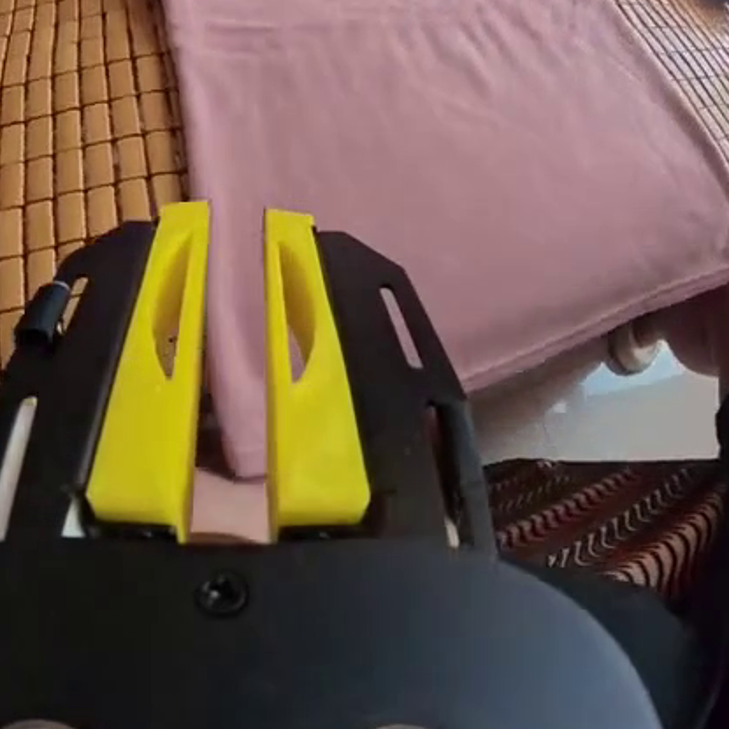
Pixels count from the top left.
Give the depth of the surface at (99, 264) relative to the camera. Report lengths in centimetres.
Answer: 8.7 cm
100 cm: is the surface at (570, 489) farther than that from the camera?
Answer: no
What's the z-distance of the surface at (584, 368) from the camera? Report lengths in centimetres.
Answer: 99.0 cm
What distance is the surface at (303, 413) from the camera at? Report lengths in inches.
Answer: 3.1 in
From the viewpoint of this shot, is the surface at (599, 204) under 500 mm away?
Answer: yes
